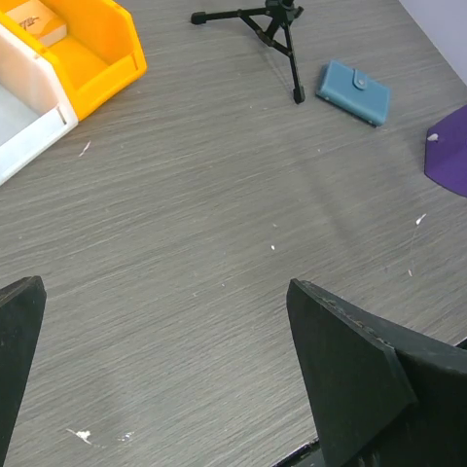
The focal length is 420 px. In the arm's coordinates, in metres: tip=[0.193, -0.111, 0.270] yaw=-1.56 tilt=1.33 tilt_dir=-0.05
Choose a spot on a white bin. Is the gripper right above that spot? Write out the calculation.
White bin: at (10, 121)
Spot straight below the gripper: (96, 379)
Error right in the image ≈ -0.115 m
Error up in the image ≈ 0.266 m
Image right, in the arm's axes = (cos(yaw), sin(yaw)) = (cos(-1.56), sin(-1.56)) = (0.011, -1.000)
Image up, in the arm's axes = (-sin(yaw), cos(yaw)) = (1.000, 0.011)
Move = error right * image right + error up * image up = -0.115 * (0.011, -1.000) + 0.266 * (1.000, 0.011) = (0.265, 0.118) m
Target = tip + move = (0.193, -0.111) + (0.265, 0.118) = (0.458, 0.007) m
Length of the move = sqrt(0.265^2 + 0.118^2) = 0.290 m
Lined up (within 0.02 m)? 0.290 >= 0.02, so no
